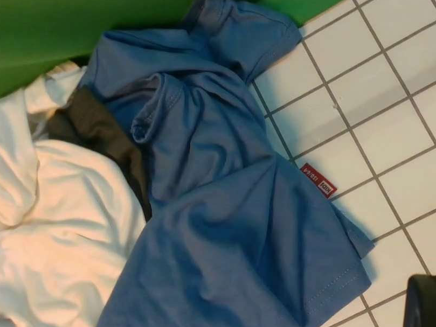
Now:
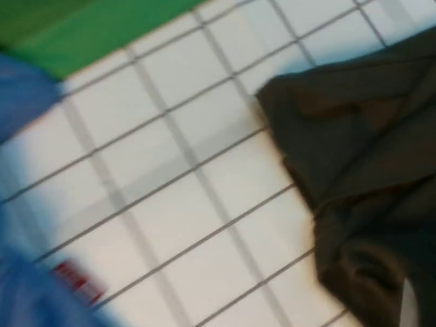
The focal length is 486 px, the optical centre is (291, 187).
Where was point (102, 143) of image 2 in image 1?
[334, 75]
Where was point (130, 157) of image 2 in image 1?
[356, 86]
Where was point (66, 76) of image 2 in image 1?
[306, 22]
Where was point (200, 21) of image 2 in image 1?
out of view
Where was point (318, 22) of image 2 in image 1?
out of view
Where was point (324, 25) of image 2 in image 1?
out of view
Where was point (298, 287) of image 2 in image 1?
out of view
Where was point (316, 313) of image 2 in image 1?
out of view
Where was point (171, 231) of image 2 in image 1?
[388, 147]
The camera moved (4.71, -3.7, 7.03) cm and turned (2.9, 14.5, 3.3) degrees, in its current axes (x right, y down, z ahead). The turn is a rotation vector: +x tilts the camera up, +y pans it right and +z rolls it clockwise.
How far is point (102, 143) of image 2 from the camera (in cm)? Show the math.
Same point in image 1: (334, 75)
Lens distortion: small
With the camera's turn undone = (334, 75) rotated by (-2.9, -14.5, -3.3) degrees = (205, 101)
Disparity in x = 205 - 102 = 103 px
Pixels from centre = 205 - 291 = -86 px
Depth = (focal length · move right - pixels from centre · move ahead) / disparity = (486 · 4.71 - (-86) · 7.03) / 103 = (2289.06 - (-604.58)) / 103 = 2893.64 / 103 = 28.1 cm
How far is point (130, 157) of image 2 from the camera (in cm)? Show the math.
Same point in image 1: (356, 86)
Lens distortion: small
With the camera's turn undone = (356, 86) rotated by (-2.9, -14.5, -3.3) degrees = (227, 112)
Disparity in x = 227 - 130 = 97 px
Pixels from centre = 227 - 291 = -64 px
Depth = (focal length · move right - pixels from centre · move ahead) / disparity = (486 · 4.71 - (-64) · 7.03) / 97 = (2289.06 - (-449.92)) / 97 = 2738.98 / 97 = 28.2 cm
